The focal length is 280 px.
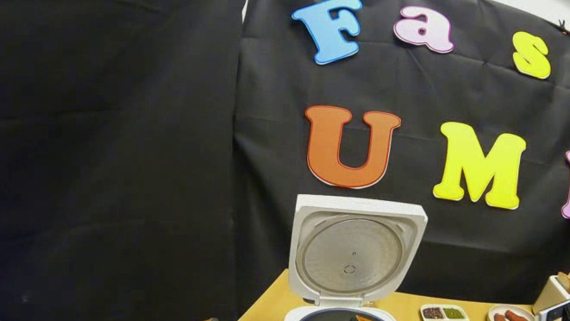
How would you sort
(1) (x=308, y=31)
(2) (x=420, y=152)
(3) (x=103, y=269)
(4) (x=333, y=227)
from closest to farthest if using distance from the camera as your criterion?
(4) (x=333, y=227) → (3) (x=103, y=269) → (2) (x=420, y=152) → (1) (x=308, y=31)

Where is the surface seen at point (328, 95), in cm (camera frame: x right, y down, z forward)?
(14.8, -25.9, 92.0)

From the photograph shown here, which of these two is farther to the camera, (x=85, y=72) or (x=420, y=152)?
(x=420, y=152)

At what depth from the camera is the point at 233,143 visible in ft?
3.171

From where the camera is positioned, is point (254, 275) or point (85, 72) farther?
point (254, 275)

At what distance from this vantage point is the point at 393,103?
2.810ft

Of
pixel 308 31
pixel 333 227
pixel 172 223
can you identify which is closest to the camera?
pixel 333 227

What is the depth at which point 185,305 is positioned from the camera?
2.511 ft

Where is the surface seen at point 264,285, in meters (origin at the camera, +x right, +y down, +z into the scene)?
(-0.083, 0.535, 0.946)

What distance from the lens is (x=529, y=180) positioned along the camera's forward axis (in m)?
0.678

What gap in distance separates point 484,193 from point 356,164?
464 millimetres

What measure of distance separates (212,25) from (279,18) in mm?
282

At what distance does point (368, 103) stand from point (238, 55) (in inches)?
19.63

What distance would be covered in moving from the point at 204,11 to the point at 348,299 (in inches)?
40.44

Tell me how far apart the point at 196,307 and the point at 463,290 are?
3.198 feet

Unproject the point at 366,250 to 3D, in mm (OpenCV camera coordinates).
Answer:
(142, 175, 438)

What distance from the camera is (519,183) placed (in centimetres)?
69.5

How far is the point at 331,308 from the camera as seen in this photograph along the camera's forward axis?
0.438 metres

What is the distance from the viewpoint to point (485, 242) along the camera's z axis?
722 millimetres

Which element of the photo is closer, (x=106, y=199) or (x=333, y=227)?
(x=333, y=227)

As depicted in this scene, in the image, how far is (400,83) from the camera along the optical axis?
0.846 m

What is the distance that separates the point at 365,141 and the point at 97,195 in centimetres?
81.2

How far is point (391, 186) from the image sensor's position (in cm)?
84.8
